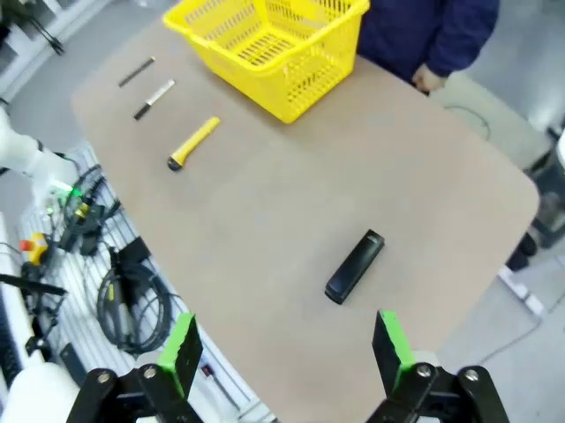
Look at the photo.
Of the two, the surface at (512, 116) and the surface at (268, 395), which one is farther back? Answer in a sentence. Checking the surface at (512, 116) against the surface at (268, 395), the farther from the camera turns out to be the surface at (512, 116).
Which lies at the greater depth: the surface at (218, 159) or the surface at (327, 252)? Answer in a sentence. Between the surface at (218, 159) and the surface at (327, 252), the object deeper in the scene is the surface at (218, 159).
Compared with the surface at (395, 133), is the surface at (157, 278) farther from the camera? yes
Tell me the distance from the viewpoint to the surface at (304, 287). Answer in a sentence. The camera is separated from the surface at (304, 287) by 50.8 centimeters.
